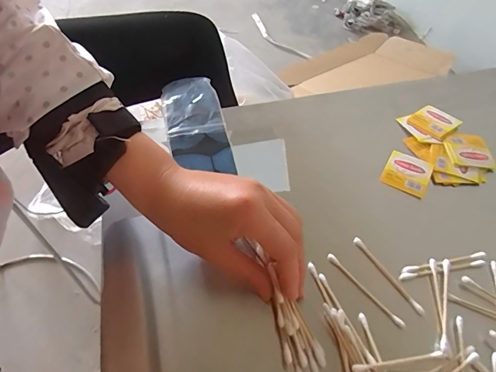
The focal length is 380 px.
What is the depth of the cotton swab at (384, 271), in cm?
31.5
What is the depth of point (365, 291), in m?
0.303
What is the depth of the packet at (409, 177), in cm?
37.5
